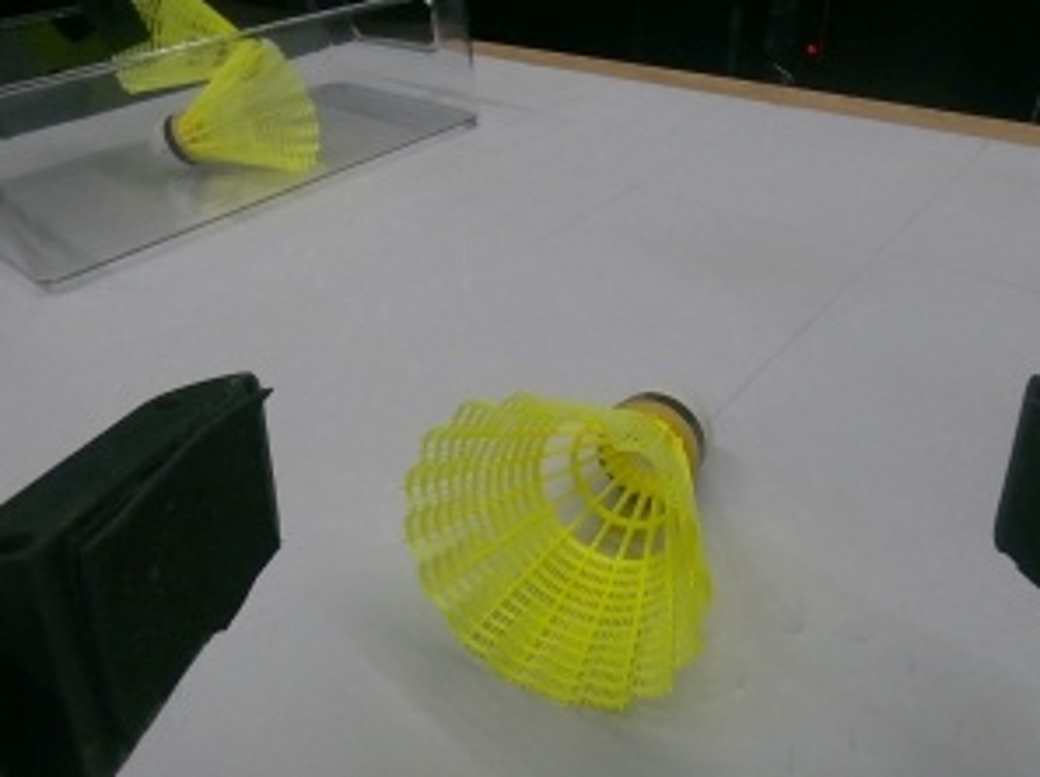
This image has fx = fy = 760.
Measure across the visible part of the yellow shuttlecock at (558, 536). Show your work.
Actual size: about 5.9 cm
Opposite edges: (558, 400), (558, 698)
Size in pixels = 698 - 400 = 298 px
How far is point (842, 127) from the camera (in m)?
0.415
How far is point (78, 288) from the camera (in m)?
0.306
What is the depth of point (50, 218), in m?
0.293
